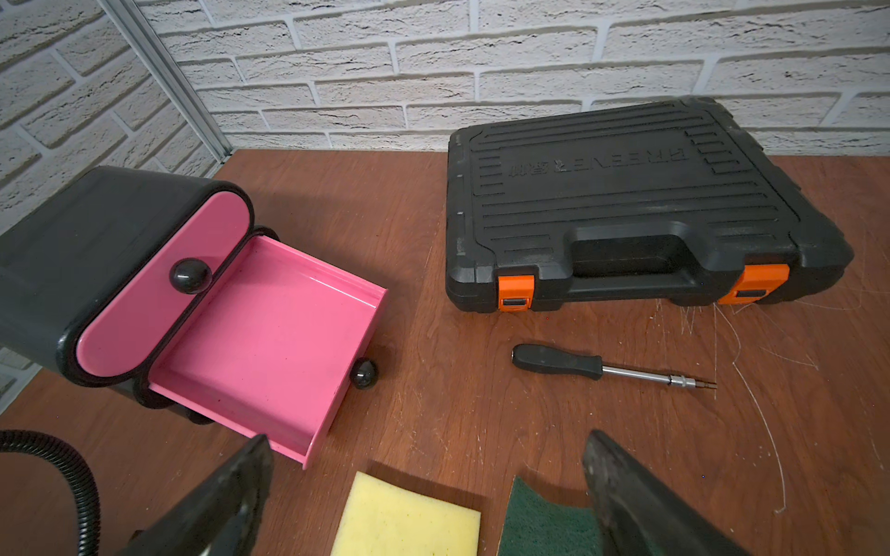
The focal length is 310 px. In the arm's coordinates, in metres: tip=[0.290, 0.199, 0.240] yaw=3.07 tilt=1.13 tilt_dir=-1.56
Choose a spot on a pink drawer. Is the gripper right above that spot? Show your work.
Pink drawer: pixel (269, 337)
Where the gripper would land: (471, 506)
Gap right in the picture ≈ -0.200 m
Gap up in the picture ≈ 0.133 m
Picture right, in the arm's axes = (cos(yaw), sin(yaw)) = (cos(3.07), sin(3.07)) = (-0.997, 0.072)
Picture up, in the arm's axes = (-sin(yaw), cos(yaw)) = (-0.072, -0.997)
Move = gap right × picture right + gap up × picture up = -0.200 × (-0.997, 0.072) + 0.133 × (-0.072, -0.997) = (0.190, -0.147) m
New position = tip + move = (0.290, 0.199) + (0.190, -0.147) = (0.480, 0.052) m
Distance to move = √(0.190² + (-0.147)²) = 0.240 m
Lined up (within 0.02 m)? 0.240 ≥ 0.02, so no
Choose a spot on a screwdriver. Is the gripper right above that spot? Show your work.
Screwdriver: pixel (559, 362)
Where the gripper would land: (471, 506)
Gap right in the picture ≈ 0.097 m
Gap up in the picture ≈ 0.111 m
Picture right, in the arm's axes = (cos(yaw), sin(yaw)) = (cos(3.07), sin(3.07)) = (-0.997, 0.072)
Picture up, in the arm's axes = (-sin(yaw), cos(yaw)) = (-0.072, -0.997)
Move = gap right × picture right + gap up × picture up = 0.097 × (-0.997, 0.072) + 0.111 × (-0.072, -0.997) = (-0.105, -0.104) m
New position = tip + move = (0.290, 0.199) + (-0.105, -0.104) = (0.185, 0.095) m
Distance to move = √((-0.105)² + (-0.104)²) = 0.148 m
Lined up (within 0.02 m)? 0.148 ≥ 0.02, so no
